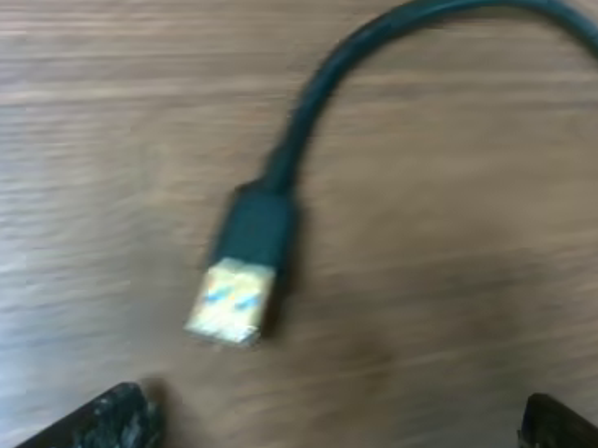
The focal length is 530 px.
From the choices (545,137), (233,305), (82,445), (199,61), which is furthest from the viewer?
(545,137)

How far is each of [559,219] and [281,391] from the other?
0.288 feet

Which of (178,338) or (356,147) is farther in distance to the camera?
(356,147)

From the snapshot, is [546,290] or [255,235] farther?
[546,290]

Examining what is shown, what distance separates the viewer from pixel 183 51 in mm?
122

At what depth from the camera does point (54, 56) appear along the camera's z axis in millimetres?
115

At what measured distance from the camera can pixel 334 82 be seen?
0.426 ft

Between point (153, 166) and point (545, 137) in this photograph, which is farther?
point (545, 137)

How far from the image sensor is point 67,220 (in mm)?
108

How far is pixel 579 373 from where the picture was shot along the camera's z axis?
0.423ft

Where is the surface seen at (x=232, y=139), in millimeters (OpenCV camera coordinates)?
(-15, -19, 120)

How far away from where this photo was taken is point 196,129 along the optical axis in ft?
0.39

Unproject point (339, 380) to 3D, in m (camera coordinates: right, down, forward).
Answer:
(0.009, 0.034, 0.114)

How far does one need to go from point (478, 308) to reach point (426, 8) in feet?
0.27

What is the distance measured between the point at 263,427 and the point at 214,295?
29 mm

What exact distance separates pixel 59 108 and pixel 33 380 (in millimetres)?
54

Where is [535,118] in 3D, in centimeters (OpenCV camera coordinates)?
(6.7, -3.0, 14.4)

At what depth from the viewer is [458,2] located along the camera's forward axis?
0.476ft

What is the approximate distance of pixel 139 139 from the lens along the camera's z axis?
0.12 metres

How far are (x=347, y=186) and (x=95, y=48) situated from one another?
0.06 meters

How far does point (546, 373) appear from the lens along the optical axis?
0.13 m

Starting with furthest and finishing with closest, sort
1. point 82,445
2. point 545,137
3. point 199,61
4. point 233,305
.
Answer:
point 545,137
point 199,61
point 233,305
point 82,445
